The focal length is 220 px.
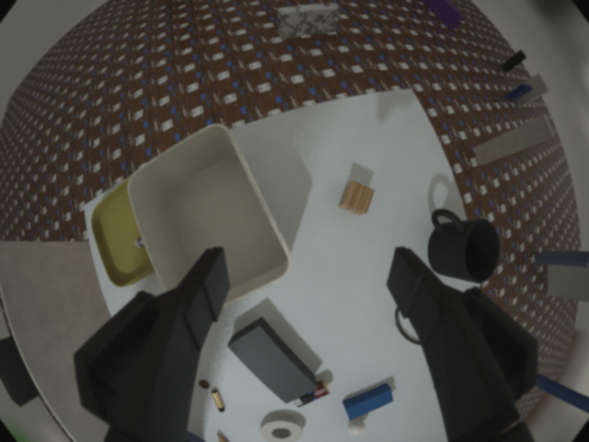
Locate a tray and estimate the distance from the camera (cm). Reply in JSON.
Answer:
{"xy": [120, 238], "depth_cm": 26.0}

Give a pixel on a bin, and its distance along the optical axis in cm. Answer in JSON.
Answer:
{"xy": [207, 214], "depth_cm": 26.9}

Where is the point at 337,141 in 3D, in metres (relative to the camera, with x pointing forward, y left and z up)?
(0.285, -0.059, 0.109)

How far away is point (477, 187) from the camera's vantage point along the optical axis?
1207 mm

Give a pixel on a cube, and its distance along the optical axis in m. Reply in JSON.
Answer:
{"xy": [356, 198], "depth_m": 0.250}

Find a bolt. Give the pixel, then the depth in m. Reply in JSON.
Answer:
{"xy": [139, 242], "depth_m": 0.250}

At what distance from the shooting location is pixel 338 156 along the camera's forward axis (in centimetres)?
28.4

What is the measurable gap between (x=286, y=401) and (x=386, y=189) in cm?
32.4

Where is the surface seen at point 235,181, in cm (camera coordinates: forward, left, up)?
(27.3, 7.6, 5.0)

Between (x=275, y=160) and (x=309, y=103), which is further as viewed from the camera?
(x=309, y=103)

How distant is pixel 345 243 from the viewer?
0.277 meters

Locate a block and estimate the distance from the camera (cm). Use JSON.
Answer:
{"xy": [272, 361], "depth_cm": 23.1}

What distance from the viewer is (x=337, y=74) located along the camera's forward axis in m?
1.209

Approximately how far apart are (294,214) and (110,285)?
1.035 ft

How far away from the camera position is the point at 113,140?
1.118 metres

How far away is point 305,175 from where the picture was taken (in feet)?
0.919

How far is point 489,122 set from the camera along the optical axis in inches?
49.73

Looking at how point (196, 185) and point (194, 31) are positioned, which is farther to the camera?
point (194, 31)

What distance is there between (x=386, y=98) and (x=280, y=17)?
1386 millimetres

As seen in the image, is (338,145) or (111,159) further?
(111,159)

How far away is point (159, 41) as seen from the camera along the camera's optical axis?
118.5 centimetres

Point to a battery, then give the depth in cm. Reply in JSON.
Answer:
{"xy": [313, 394], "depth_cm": 23.7}

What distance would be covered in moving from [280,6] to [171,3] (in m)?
1.258
